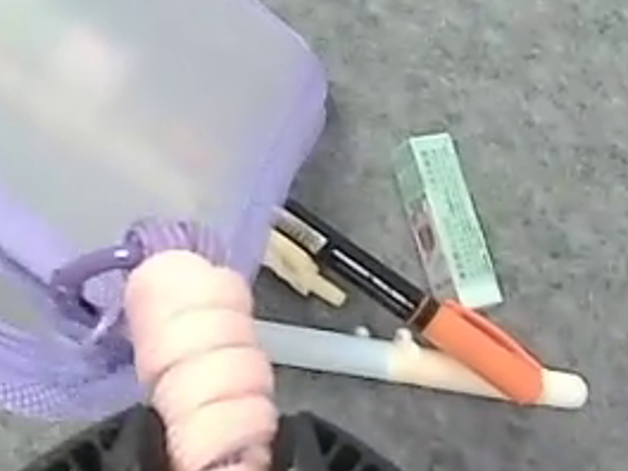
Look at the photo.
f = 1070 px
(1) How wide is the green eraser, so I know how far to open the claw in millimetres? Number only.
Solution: 22
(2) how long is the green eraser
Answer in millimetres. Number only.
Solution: 58
